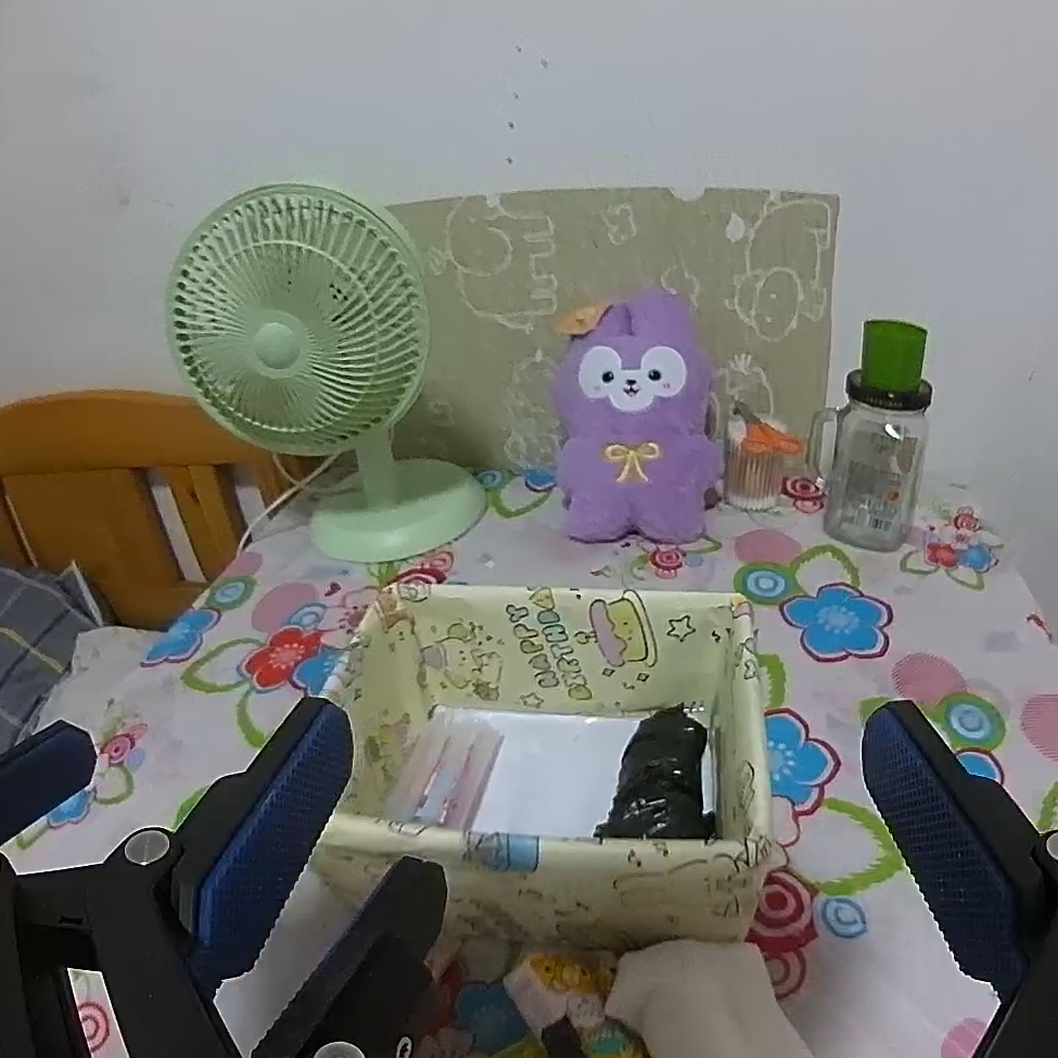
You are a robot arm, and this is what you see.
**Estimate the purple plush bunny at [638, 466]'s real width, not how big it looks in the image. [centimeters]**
12.5 cm.

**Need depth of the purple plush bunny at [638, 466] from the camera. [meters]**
0.548 m.

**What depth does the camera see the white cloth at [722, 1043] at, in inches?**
7.4 in.

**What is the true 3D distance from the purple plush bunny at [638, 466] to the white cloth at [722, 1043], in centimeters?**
43.1 cm.

